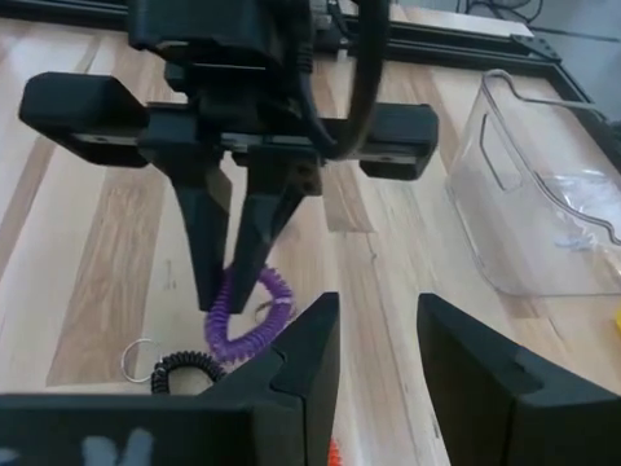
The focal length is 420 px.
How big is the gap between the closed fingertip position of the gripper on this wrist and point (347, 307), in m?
0.194

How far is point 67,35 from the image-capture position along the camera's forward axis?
1.507 feet

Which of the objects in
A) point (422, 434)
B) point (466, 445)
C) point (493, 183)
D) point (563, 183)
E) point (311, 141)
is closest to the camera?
point (466, 445)

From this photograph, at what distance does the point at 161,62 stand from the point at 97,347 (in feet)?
1.037

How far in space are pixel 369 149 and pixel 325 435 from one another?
13.7cm

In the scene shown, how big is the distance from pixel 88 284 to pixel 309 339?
0.826ft

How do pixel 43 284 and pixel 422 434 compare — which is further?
pixel 43 284

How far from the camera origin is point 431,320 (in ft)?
0.295

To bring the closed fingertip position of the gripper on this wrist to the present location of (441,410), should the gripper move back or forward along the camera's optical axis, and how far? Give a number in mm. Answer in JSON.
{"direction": "back", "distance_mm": 23}

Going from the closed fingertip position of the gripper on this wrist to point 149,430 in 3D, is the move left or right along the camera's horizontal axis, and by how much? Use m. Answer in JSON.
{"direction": "left", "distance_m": 0.032}

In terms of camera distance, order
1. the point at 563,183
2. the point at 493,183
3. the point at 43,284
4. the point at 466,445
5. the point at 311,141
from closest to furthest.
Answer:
the point at 466,445, the point at 311,141, the point at 43,284, the point at 493,183, the point at 563,183

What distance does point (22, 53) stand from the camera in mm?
427

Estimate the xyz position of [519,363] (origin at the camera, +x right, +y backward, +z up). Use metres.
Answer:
(0.034, -0.066, -0.021)

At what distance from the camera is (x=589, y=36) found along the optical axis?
2.826 metres

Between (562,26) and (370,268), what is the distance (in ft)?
11.074

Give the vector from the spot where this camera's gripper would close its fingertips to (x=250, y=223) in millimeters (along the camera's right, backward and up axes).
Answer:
(-44, -76, 23)

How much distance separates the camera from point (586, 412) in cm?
4.2

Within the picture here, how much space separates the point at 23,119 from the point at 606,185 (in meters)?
0.508

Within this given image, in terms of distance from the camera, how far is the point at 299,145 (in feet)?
0.591

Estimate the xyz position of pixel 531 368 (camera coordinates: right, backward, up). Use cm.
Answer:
(3.5, -6.4, -2.1)

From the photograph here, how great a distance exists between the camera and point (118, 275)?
0.291 m

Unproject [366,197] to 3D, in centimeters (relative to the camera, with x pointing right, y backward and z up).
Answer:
(5.0, -37.1, 3.1)

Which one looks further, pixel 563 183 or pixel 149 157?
pixel 563 183

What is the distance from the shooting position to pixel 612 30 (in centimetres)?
290.6

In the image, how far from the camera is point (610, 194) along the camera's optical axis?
42.5 cm

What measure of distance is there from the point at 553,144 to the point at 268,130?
1.373 ft

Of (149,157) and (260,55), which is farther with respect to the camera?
(149,157)
